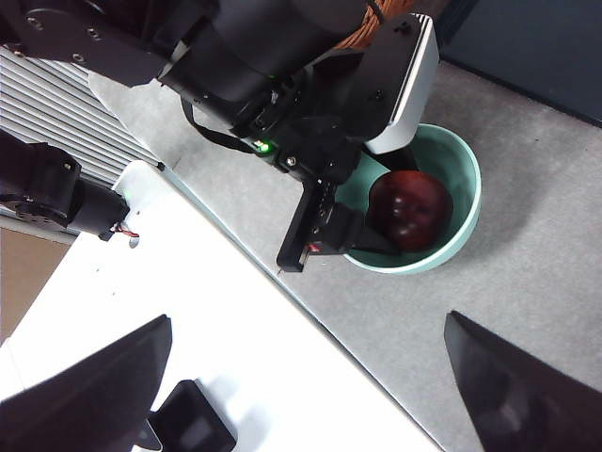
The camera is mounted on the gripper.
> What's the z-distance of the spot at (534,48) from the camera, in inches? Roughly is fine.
14 inches
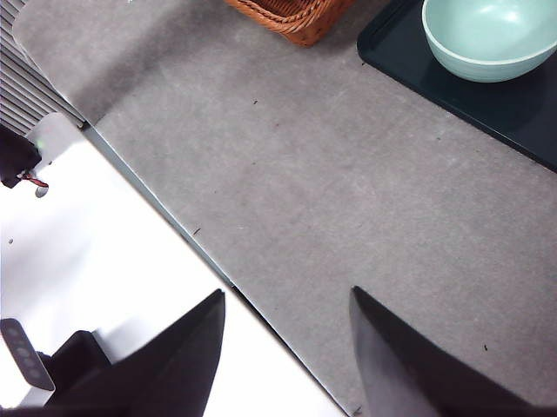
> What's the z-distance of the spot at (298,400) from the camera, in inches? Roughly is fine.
12 inches
